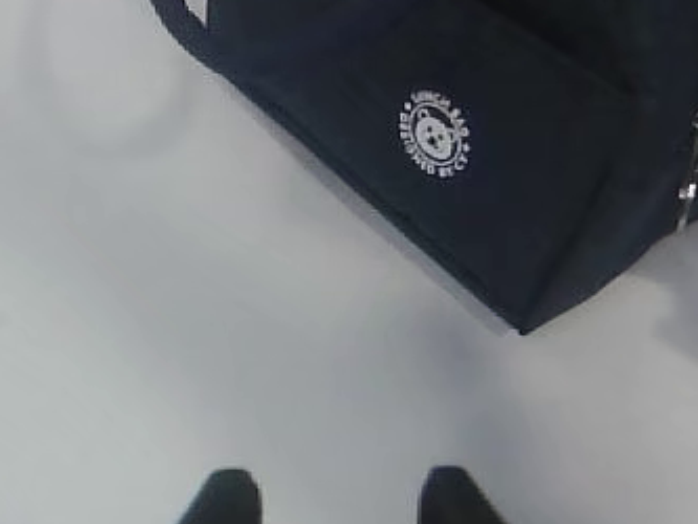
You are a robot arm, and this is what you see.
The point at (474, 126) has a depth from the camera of 366 mm.
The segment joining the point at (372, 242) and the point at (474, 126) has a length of 94 mm.
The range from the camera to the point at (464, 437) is 390 mm.
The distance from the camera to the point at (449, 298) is 428 mm.
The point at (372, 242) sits 444 mm from the camera.
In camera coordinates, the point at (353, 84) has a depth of 403 mm.
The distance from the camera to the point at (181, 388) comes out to 399 mm.
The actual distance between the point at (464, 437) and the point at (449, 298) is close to 63 mm.
